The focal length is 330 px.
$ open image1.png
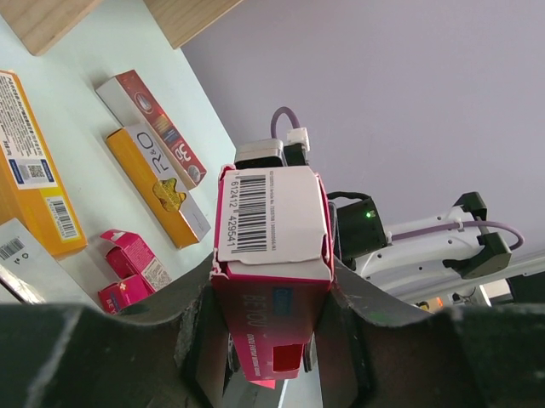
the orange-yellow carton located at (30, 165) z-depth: 30.4 centimeters
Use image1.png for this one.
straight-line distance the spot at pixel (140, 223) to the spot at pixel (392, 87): 64.1 centimeters
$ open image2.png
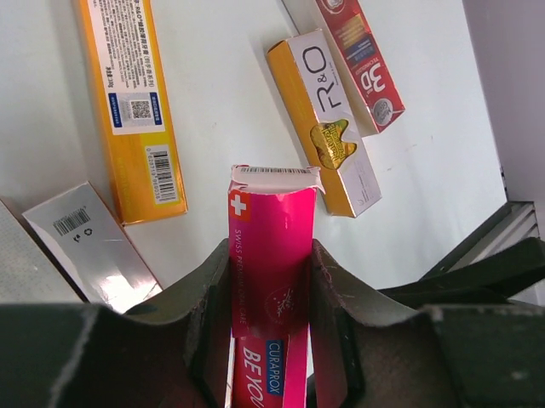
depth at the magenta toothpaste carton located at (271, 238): 11.2 centimeters
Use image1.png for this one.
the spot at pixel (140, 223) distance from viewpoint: 45.0 centimeters
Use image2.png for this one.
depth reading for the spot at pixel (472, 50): 53.2 centimeters
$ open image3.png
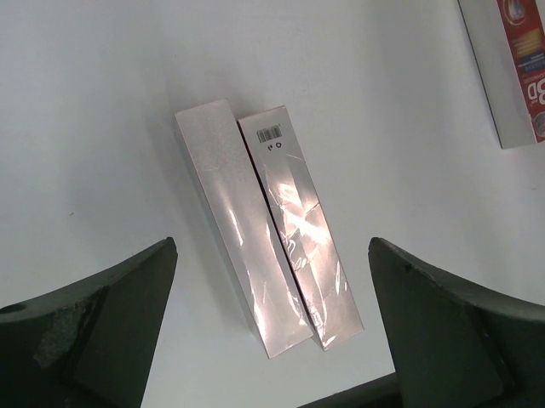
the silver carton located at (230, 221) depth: 24.2 centimeters
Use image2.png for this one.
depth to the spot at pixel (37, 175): 23.8 centimeters
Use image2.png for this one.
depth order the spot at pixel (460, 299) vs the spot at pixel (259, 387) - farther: The spot at pixel (460, 299)
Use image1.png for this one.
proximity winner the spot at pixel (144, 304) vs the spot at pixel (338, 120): The spot at pixel (144, 304)
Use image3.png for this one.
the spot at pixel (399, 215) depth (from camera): 35.5 centimeters
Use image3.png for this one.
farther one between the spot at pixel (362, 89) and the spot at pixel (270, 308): The spot at pixel (362, 89)
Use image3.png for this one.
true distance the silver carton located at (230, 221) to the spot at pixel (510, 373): 19.7 centimeters
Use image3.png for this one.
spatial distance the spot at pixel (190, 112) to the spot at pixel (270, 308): 15.6 centimeters
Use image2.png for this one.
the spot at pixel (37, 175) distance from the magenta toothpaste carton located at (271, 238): 21.6 centimeters
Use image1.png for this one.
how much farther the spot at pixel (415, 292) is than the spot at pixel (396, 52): 24.6 centimeters
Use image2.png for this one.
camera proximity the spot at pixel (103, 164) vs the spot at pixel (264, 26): The spot at pixel (103, 164)
